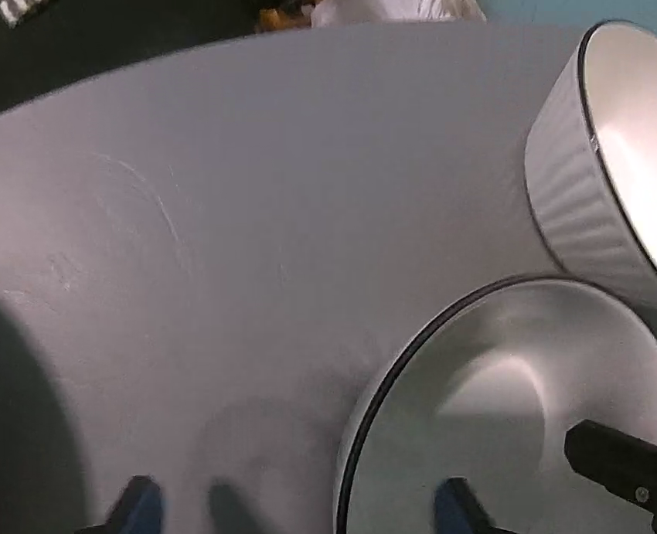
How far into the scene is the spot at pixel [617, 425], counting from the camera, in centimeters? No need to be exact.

~13 centimeters.

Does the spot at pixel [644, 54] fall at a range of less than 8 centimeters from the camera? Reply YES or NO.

NO.

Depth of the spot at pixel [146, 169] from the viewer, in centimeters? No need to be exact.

~15 centimeters.

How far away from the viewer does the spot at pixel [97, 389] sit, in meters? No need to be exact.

~0.14 meters.

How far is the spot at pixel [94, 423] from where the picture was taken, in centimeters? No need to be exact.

~13 centimeters.

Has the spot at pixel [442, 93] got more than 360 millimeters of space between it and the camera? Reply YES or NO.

NO.

